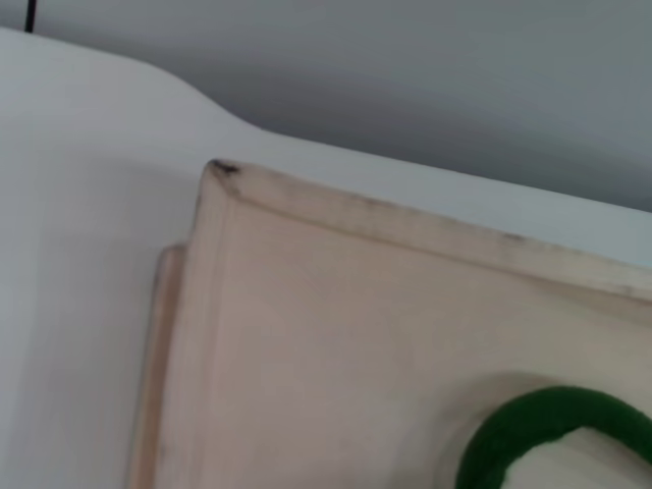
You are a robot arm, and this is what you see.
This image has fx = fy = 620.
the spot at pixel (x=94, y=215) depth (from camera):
0.225 meters
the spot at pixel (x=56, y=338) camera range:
0.205 meters
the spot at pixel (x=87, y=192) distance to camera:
0.227 meters
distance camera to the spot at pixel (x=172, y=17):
0.260 meters
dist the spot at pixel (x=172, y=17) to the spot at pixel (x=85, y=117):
0.058 meters
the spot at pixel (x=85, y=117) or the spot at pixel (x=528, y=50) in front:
the spot at pixel (x=85, y=117)
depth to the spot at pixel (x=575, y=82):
0.316 meters
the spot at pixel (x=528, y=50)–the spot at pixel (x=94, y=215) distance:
0.210 meters
